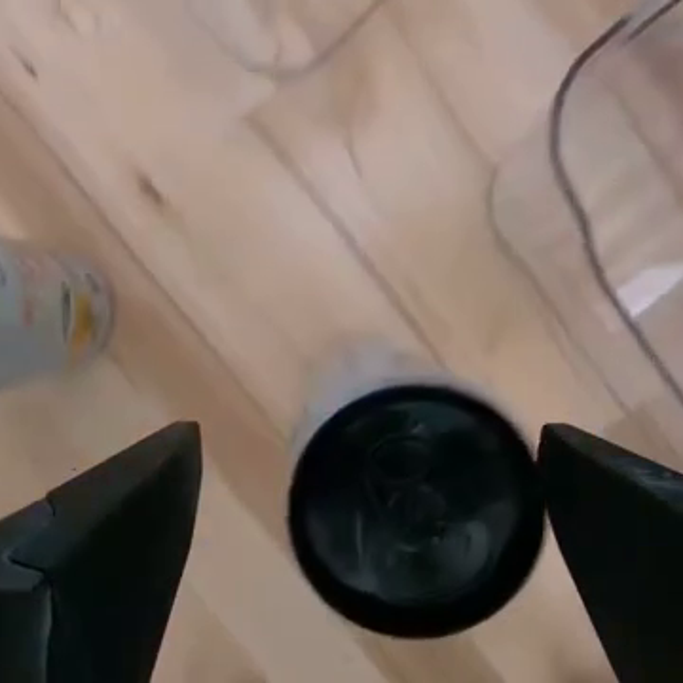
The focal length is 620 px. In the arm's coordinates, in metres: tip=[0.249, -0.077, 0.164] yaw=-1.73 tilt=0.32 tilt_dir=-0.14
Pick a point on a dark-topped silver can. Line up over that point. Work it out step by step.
Dark-topped silver can: pixel (414, 503)
Spot straight below the gripper: (375, 450)
Gap right in the picture ≈ 0.004 m
Gap up in the picture ≈ -0.003 m
Picture right, in the arm's axes = (cos(yaw), sin(yaw)) = (cos(-1.73), sin(-1.73)) = (-0.159, -0.987)
Picture up, in the arm's axes = (-sin(yaw), cos(yaw)) = (0.987, -0.159)
Move = gap right · picture right + gap up · picture up = 0.004 · (-0.159, -0.987) + (-0.003) · (0.987, -0.159) = (-0.004, -0.003) m
Goal = tip + move = (0.249, -0.077) + (-0.004, -0.003) = (0.245, -0.080) m
Length of the move = √((-0.004)² + (-0.003)²) = 0.005 m
Lined up already (within 0.02 m)? 0.005 < 0.02, so yes
